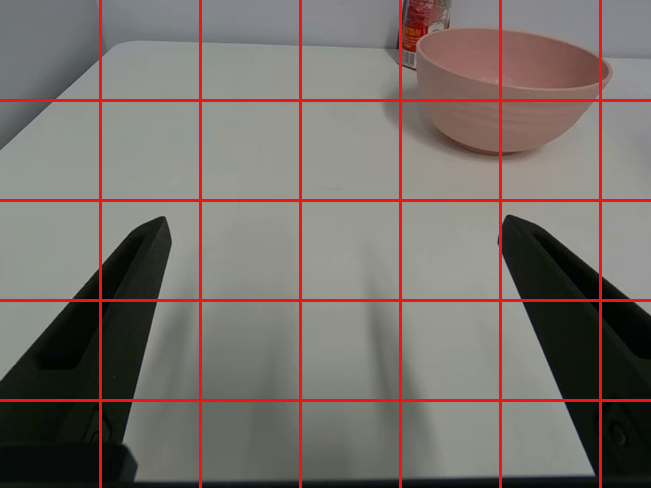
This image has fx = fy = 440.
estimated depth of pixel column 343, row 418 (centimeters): 19
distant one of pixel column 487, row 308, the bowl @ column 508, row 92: bowl @ column 508, row 92
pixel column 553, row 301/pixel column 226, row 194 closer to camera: pixel column 553, row 301
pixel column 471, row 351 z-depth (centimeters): 22
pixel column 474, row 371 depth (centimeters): 21
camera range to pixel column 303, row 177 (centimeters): 34
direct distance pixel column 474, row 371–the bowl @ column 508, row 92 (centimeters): 20
